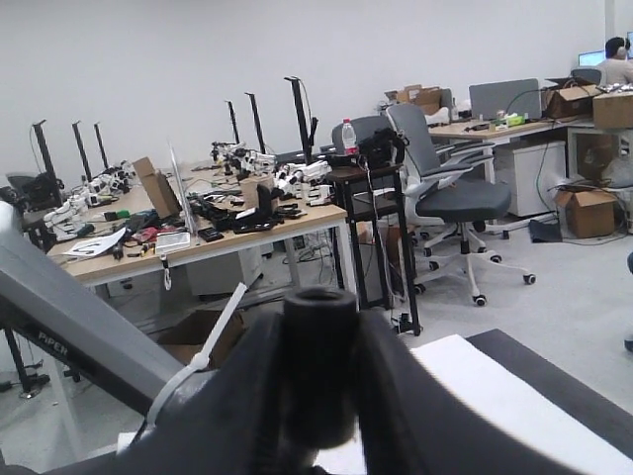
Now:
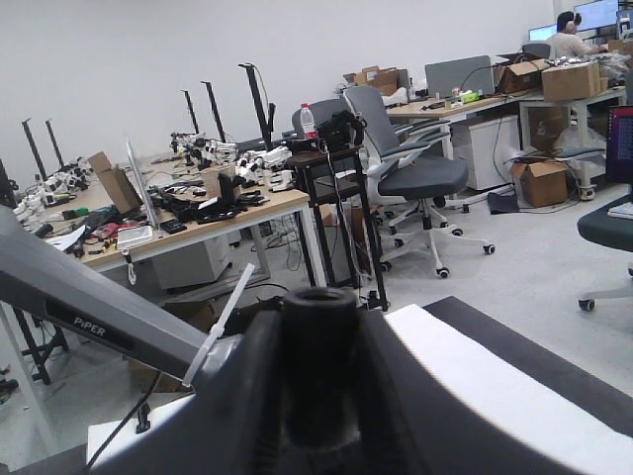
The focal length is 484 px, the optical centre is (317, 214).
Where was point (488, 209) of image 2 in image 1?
[529, 236]
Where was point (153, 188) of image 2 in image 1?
[193, 195]
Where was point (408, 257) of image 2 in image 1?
[443, 281]
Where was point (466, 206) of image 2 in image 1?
[506, 232]
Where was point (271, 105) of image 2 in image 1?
[314, 119]
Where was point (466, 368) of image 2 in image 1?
[513, 409]
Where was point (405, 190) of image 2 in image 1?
[443, 212]
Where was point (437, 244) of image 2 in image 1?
[474, 270]
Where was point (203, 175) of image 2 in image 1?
[242, 185]
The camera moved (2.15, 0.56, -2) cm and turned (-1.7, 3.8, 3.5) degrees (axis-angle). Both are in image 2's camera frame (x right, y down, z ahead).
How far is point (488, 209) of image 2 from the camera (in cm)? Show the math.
Same point in image 1: (529, 236)
Lens distortion: small
Without the rotation = (529, 236) rotated by (1.7, -3.8, -3.5) degrees = (492, 210)
Parallax in x = 492 − 488 = 4 px, too small to triangulate
Estimated depth ≈ 351.9 cm
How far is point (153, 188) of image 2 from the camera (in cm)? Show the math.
Same point in image 1: (193, 195)
Lens distortion: small
Without the rotation = (193, 195) rotated by (1.7, -3.8, -3.5) degrees = (157, 189)
Parallax in x = 157 − 153 = 4 px, too small to triangulate
Estimated depth ≈ 242.7 cm
